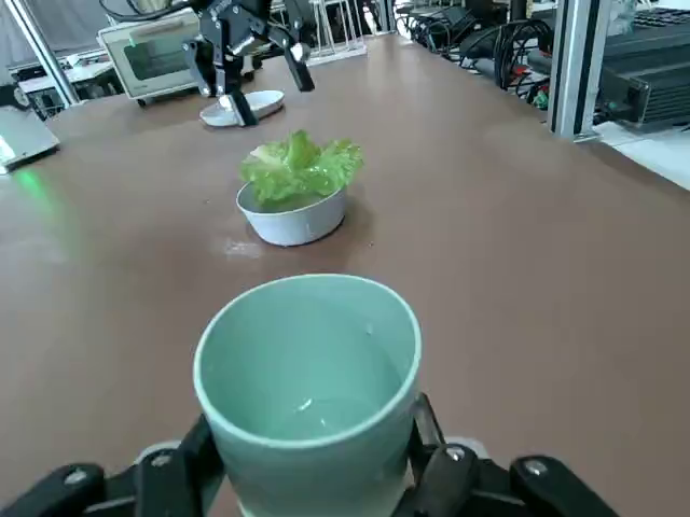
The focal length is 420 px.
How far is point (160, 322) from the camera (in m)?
0.370
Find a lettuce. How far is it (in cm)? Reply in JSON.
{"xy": [288, 169], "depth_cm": 46.4}
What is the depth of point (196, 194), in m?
0.594
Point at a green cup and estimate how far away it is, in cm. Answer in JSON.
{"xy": [307, 361], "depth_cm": 15.8}
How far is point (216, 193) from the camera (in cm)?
58.1
